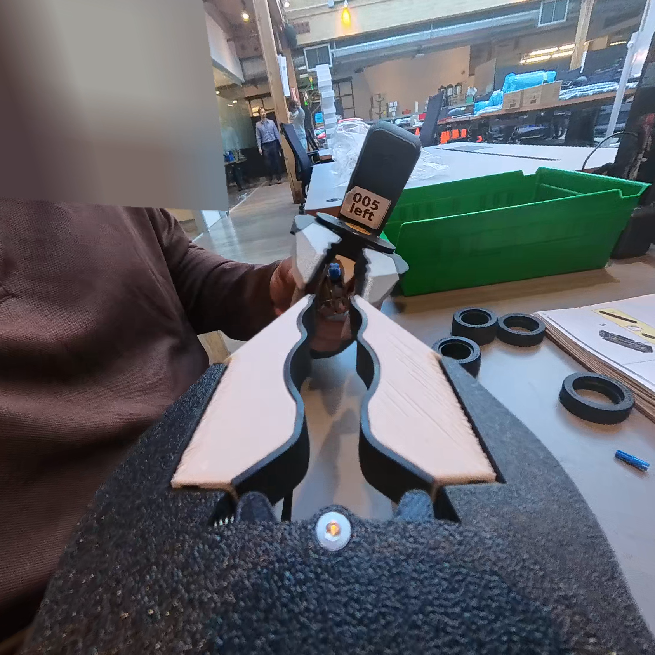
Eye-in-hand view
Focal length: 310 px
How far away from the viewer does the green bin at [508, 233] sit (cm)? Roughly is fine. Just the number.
37
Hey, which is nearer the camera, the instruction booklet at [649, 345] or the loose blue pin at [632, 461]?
loose blue pin
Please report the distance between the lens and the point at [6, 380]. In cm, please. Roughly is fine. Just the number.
18
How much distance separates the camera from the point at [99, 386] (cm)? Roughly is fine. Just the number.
23
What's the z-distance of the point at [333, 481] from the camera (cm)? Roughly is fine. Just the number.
22
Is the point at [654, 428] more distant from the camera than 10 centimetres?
Yes
